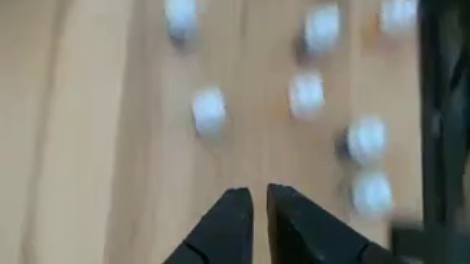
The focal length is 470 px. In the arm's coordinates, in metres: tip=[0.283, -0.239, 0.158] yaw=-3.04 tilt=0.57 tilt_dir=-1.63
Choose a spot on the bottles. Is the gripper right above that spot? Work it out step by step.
Bottles: pixel (322, 28)
Going straight down, the gripper lands at: (201, 208)
Gap right in the picture ≈ 0.062 m
Gap up in the picture ≈ 0.094 m
Picture right, in the arm's axes = (cos(yaw), sin(yaw)) = (cos(-3.04), sin(-3.04)) = (-0.995, -0.101)
Picture up, in the arm's axes = (-sin(yaw), cos(yaw)) = (0.101, -0.995)
Move = gap right × picture right + gap up × picture up = 0.062 × (-0.995, -0.101) + 0.094 × (0.101, -0.995) = (-0.052, -0.100) m
Target = tip + move = (0.283, -0.239) + (-0.052, -0.100) = (0.231, -0.339) m
Distance to move = √((-0.052)² + (-0.100)²) = 0.113 m
Lined up (within 0.02 m)? 0.113 ≥ 0.02, so no
